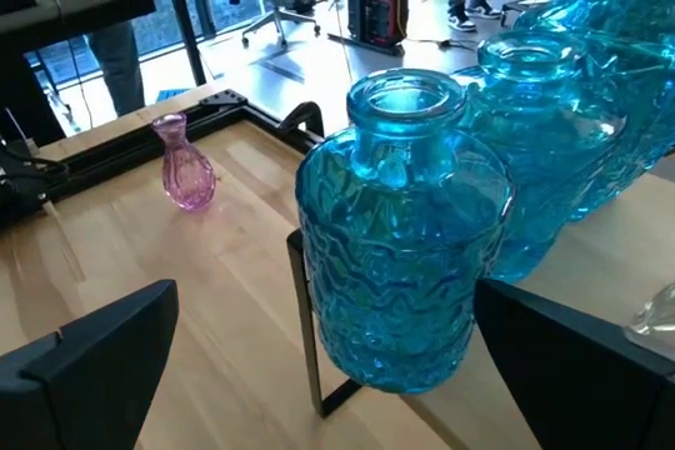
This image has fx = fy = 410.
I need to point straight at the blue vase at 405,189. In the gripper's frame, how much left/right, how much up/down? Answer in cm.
right by 1.8 cm, then up by 2.7 cm

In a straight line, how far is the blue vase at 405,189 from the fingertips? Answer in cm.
3.3 cm

